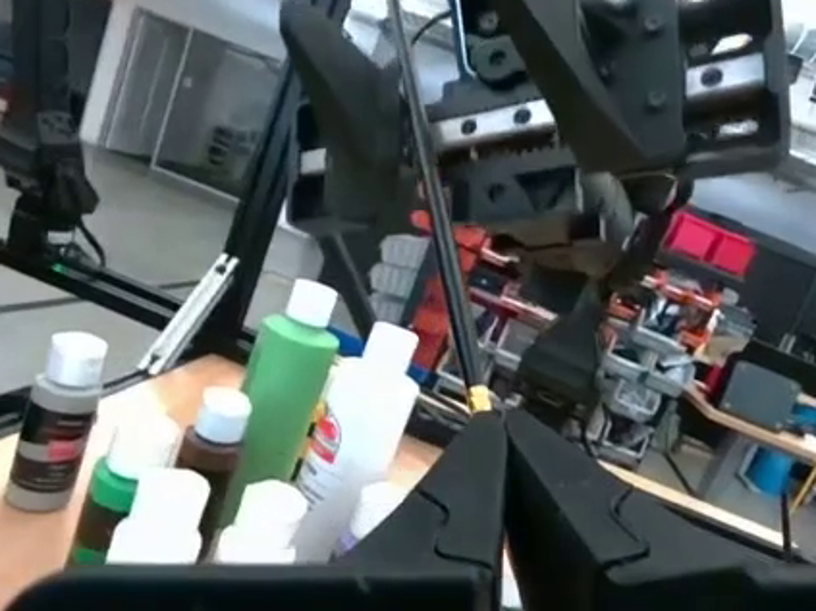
Splitting the picture with one vertical line so the tall green bottle at <294, 344> and the small dark bottle at <58, 419> land on different sides, which side gets the small dark bottle at <58, 419>: right or left?
left
Sweeping your eyes left to right across the picture, which one do you see second, the tall green bottle at <294, 344> or the small dark bottle at <58, 419>?
the tall green bottle
